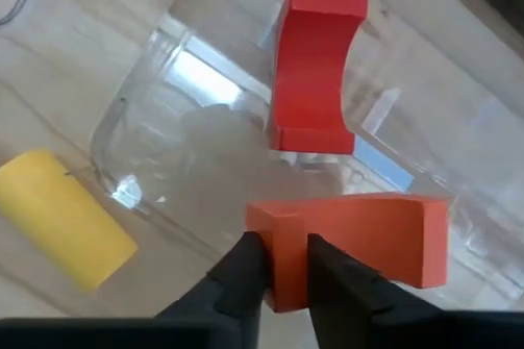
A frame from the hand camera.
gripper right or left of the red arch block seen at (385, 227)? left
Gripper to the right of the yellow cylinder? Yes
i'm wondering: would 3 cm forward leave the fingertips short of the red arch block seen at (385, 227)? No
